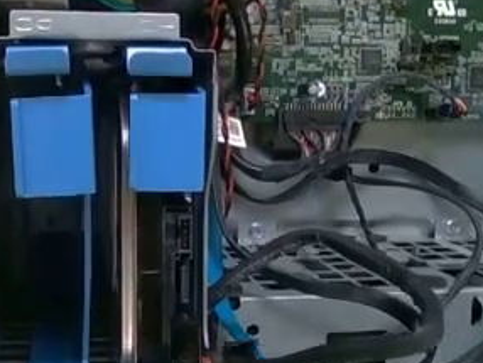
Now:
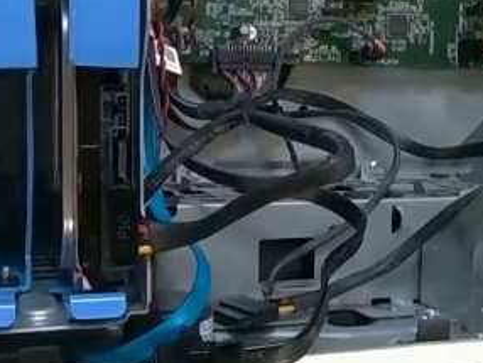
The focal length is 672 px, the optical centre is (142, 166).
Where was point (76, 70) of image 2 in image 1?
[137, 194]
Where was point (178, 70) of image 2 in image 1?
[242, 141]
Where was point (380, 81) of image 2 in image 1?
[459, 135]
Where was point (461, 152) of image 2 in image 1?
out of view
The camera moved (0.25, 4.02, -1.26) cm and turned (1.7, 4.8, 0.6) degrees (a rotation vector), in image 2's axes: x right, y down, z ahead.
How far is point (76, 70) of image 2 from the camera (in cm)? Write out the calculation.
Same point in image 1: (137, 194)
Lens distortion: small
Without the rotation = (137, 194) rotated by (-1.7, -4.8, -0.6) degrees = (81, 215)
Shift in y = 215 - 70 = 145 px
Pixels from centre = 215 - 166 = 49 px
Depth = (focal length * move down - pixels from centre * move ahead) / shift = (672 * 4.02 - 49 * (-1.26)) / 145 = (2701.44 - (-61.74)) / 145 = 2763.18 / 145 = 19.1 cm
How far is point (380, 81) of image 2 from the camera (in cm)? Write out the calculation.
Same point in image 1: (459, 135)
Lens distortion: small
Without the rotation = (459, 135) rotated by (-1.7, -4.8, -0.6) degrees = (392, 153)
Shift in y = 153 - 81 = 72 px
Pixels from centre = 153 - 166 = -13 px
Depth = (focal length * move down - pixels from centre * move ahead) / shift = (672 * 4.02 - (-13) * (-1.26)) / 72 = (2701.44 - 16.38) / 72 = 2685.06 / 72 = 37.3 cm
